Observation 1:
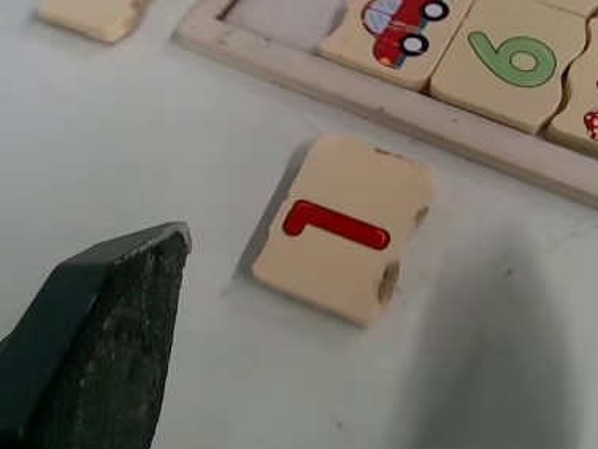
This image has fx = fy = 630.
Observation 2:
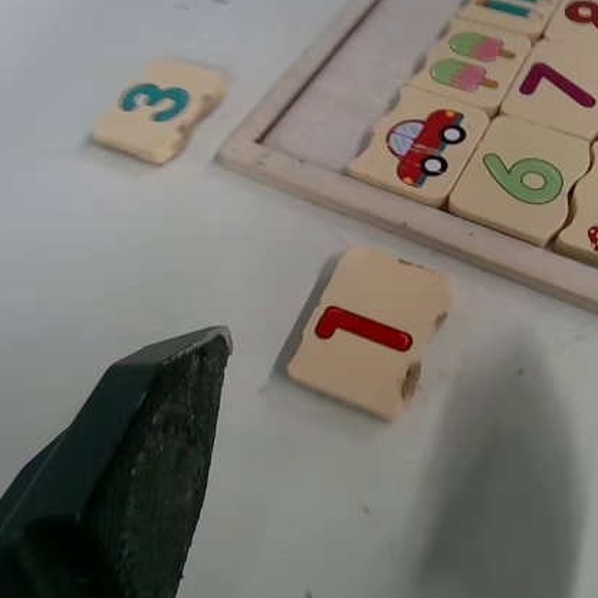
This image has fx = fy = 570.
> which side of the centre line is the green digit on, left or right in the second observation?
Right.
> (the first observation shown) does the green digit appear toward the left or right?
Right.
